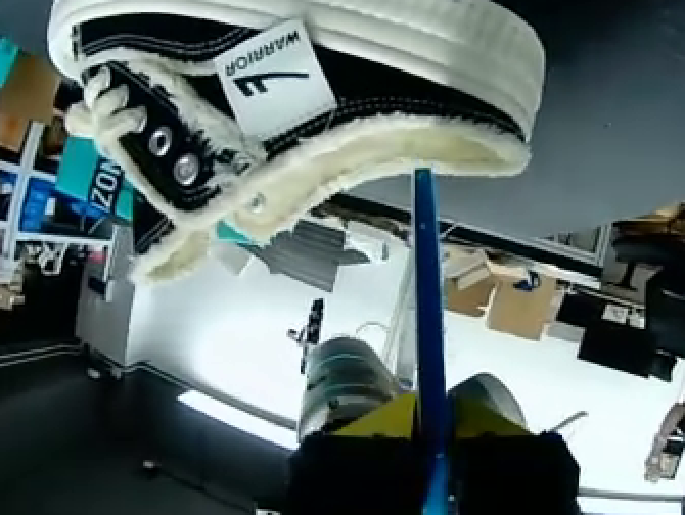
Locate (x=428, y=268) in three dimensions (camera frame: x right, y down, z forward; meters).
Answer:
(0.023, 0.003, 0.114)

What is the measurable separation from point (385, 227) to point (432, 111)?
141.3 cm

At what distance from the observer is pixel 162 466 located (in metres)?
3.61

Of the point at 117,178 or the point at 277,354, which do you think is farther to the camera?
the point at 277,354

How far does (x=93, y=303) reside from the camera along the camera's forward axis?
4.04 m

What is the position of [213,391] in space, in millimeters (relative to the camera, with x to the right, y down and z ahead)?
(-1326, 1330, 4043)

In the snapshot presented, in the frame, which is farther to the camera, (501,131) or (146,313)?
(146,313)

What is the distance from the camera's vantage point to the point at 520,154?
0.467 ft

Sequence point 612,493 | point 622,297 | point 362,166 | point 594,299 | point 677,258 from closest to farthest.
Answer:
1. point 362,166
2. point 677,258
3. point 622,297
4. point 594,299
5. point 612,493

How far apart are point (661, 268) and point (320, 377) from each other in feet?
7.93

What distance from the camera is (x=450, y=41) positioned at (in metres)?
0.12

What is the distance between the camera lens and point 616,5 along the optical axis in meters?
0.10

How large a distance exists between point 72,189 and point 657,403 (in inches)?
157.34

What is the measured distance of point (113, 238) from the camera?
12.010ft

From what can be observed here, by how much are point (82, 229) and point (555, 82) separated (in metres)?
3.82

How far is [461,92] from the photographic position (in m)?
0.13

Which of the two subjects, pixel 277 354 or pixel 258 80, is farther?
pixel 277 354

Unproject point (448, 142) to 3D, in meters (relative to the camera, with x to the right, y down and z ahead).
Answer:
(0.044, -0.049, 0.173)

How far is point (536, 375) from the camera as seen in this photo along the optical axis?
10.102 ft

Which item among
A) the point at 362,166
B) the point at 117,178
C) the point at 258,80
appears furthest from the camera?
the point at 117,178

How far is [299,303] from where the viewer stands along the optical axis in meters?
3.63

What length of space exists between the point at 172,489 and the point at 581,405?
12.103 feet

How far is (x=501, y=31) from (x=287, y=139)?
0.08 m
